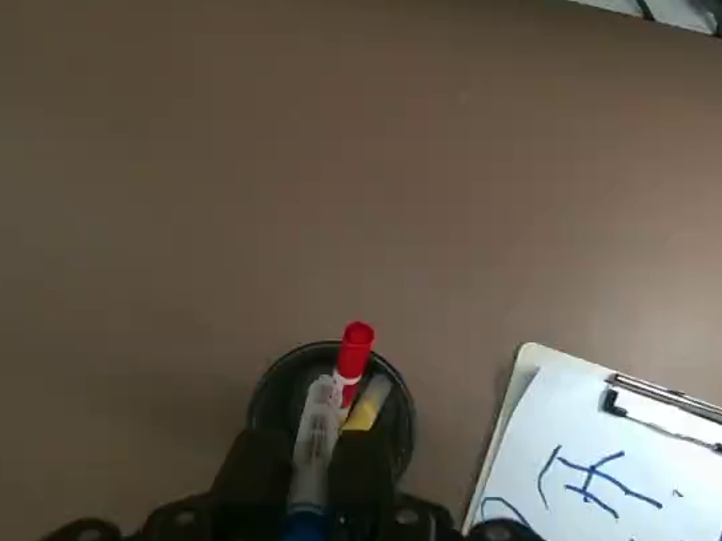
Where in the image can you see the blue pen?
(315, 429)

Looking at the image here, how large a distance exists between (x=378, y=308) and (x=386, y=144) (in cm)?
12.4

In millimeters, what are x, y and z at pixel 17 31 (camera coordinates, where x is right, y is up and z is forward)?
(-276, 192, 412)

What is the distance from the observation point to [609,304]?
1.218 ft

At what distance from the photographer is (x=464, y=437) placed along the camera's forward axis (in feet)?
1.171

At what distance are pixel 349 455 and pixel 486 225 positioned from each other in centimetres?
28.2

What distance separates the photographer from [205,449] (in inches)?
14.07

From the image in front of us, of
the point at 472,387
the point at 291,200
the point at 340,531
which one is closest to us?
the point at 340,531

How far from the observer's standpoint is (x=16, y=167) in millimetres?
394

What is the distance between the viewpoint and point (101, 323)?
1.224 feet

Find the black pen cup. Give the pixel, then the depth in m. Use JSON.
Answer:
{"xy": [275, 381], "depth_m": 0.270}

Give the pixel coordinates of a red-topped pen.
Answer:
(353, 348)

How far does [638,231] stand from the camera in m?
0.380

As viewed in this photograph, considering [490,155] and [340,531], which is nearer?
[340,531]

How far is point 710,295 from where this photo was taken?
0.371 meters

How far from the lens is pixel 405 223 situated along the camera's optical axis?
383 millimetres

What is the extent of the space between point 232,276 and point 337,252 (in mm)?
79

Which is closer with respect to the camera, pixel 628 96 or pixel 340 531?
pixel 340 531

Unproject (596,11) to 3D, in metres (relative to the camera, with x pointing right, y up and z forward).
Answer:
(0.181, 0.200, 0.410)

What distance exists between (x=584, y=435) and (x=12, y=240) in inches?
17.40
